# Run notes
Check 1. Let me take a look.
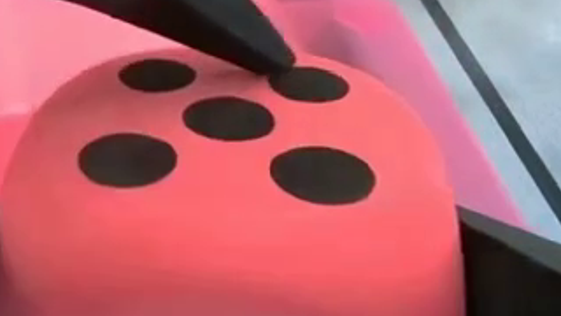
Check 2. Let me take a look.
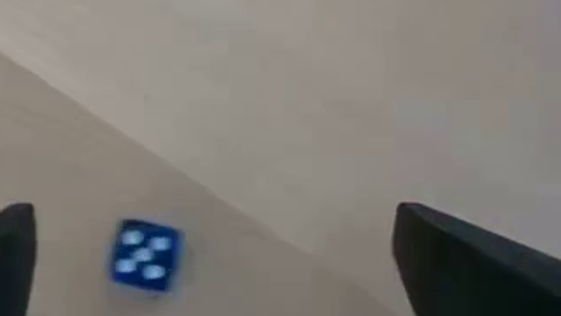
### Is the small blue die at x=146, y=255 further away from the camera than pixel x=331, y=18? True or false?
false

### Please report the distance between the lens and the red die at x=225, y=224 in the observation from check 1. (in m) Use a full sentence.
Seen from the camera, the red die at x=225, y=224 in the observation from check 1 lies at a depth of 0.084 meters.

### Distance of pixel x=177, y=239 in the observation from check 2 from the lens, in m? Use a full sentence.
In camera coordinates, pixel x=177, y=239 in the observation from check 2 has a depth of 0.127 meters.

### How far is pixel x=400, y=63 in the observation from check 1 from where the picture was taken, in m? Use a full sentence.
Relative to the camera, pixel x=400, y=63 in the observation from check 1 sits at a depth of 0.277 meters.

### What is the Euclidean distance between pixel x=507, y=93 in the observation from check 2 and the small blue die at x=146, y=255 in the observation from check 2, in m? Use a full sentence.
distance from pixel x=507, y=93 in the observation from check 2 to the small blue die at x=146, y=255 in the observation from check 2 is roughly 0.099 meters

